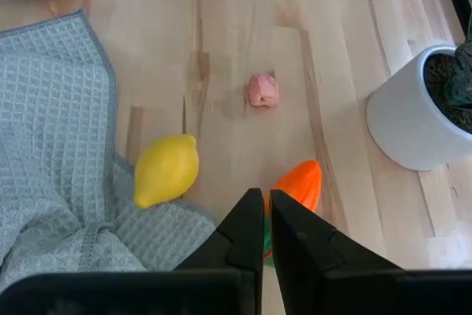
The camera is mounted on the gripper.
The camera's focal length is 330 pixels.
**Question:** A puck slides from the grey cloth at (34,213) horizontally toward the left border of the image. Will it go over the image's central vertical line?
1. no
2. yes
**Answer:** 1

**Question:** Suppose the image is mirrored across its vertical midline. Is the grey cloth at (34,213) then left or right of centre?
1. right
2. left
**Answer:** 1

